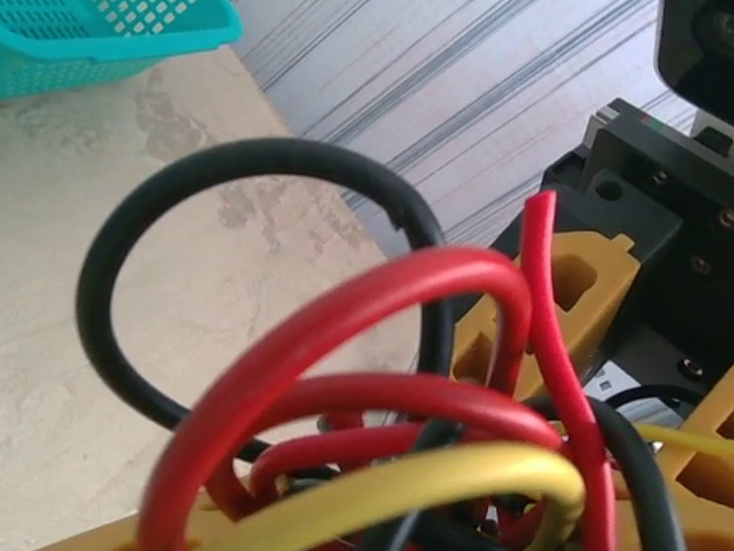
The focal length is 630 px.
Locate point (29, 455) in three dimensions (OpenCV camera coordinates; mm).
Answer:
(-178, 95, 344)

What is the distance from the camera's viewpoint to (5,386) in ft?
1.155

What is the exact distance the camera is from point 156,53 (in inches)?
16.71

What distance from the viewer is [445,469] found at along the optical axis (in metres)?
0.052

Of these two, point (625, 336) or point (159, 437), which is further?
point (159, 437)

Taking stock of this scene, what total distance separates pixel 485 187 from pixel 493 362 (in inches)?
28.62

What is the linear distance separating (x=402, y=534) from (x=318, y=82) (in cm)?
77.9

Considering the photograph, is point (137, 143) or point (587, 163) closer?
point (587, 163)

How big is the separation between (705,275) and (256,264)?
474 mm

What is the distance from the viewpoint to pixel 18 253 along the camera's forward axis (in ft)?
1.305

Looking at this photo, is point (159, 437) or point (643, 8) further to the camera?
point (643, 8)

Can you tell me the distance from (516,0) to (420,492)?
0.730 metres

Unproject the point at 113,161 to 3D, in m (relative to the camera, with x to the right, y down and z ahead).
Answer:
(-0.196, -0.089, 0.498)

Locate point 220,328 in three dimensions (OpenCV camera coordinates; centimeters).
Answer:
(-11.3, 4.1, 49.8)

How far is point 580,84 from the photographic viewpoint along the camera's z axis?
0.698 metres

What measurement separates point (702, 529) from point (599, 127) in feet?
0.298

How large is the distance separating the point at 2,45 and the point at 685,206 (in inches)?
13.26

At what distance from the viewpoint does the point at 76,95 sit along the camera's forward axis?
50.0 cm

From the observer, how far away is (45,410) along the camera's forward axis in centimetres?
36.2

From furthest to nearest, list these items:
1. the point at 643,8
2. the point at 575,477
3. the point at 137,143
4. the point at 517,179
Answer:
the point at 517,179 > the point at 643,8 > the point at 137,143 > the point at 575,477

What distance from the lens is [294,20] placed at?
0.766m

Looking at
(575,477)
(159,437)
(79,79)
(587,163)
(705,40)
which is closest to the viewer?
(575,477)

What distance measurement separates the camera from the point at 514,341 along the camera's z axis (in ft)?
0.227
